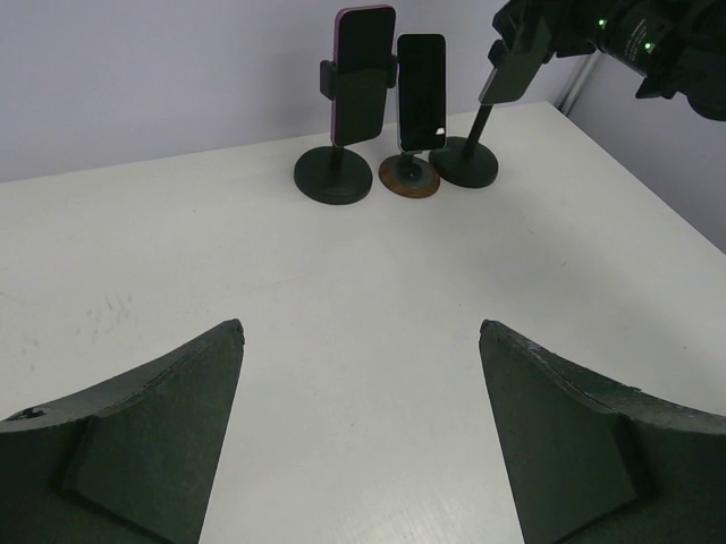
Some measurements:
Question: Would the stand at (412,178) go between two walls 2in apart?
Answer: nope

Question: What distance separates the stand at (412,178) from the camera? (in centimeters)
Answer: 65.4cm

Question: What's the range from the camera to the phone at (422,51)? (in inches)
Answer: 22.1in

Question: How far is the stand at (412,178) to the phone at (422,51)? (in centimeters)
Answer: 16.9cm

